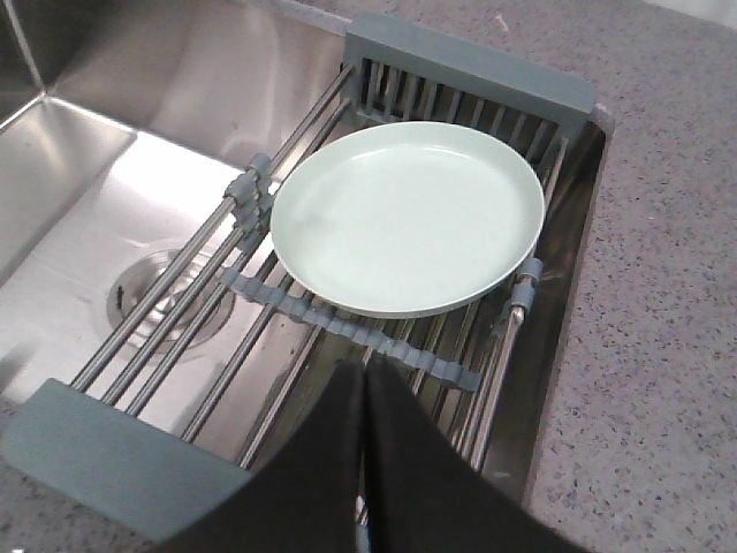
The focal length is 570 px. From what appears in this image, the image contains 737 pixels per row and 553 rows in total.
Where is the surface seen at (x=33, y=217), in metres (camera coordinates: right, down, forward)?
(-0.326, -0.041, 0.560)

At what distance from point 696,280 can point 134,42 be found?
20.24 inches

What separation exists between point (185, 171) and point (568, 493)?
0.499m

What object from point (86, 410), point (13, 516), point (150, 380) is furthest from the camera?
point (150, 380)

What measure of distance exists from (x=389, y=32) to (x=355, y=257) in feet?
0.602

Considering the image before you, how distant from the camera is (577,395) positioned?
10.58 inches

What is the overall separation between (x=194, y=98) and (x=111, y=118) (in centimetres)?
13.2

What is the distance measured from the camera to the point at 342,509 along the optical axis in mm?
66

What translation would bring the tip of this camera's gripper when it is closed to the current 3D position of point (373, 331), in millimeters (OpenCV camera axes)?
(3, 17, 249)

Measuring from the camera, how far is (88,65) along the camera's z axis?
1.953ft

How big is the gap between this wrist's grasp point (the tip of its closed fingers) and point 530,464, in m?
0.154

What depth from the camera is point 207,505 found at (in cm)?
21.9

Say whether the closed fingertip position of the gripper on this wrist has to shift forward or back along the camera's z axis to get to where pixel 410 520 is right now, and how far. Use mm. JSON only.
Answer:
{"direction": "back", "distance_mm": 56}

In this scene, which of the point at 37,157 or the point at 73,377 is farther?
the point at 37,157

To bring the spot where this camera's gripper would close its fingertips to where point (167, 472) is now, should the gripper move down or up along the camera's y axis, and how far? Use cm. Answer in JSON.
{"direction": "down", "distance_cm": 5.4}

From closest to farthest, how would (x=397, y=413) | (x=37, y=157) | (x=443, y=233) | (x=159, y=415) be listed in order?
(x=397, y=413) < (x=443, y=233) < (x=159, y=415) < (x=37, y=157)

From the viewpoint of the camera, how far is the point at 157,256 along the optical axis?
546 mm

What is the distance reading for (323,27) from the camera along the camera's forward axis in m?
0.458

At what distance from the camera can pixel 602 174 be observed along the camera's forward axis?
36.9cm

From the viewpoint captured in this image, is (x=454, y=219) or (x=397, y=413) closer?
(x=397, y=413)

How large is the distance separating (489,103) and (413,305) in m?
0.184

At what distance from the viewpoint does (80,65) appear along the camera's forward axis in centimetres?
60.1

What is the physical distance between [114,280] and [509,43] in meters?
0.401

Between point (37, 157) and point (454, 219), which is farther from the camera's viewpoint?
point (37, 157)

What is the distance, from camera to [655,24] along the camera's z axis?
49.1cm

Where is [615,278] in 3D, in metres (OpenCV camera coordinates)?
(0.136, 0.010, 0.316)

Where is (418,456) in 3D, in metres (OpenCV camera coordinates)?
(0.007, 0.028, 0.080)
